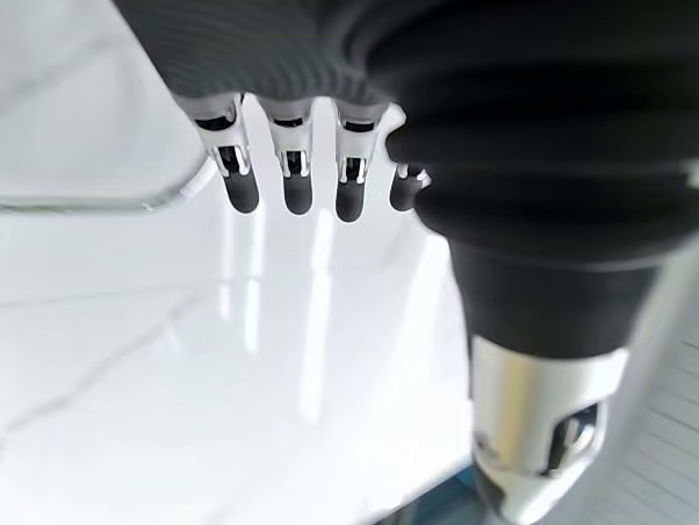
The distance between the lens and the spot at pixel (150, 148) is 477 mm.
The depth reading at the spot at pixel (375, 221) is 699 mm.
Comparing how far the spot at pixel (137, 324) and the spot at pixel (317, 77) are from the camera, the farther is the spot at pixel (137, 324).
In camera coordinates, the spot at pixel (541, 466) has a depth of 66 mm.
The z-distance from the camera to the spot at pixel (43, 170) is 427 mm.
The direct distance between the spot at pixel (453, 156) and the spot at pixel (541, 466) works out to 59 mm.
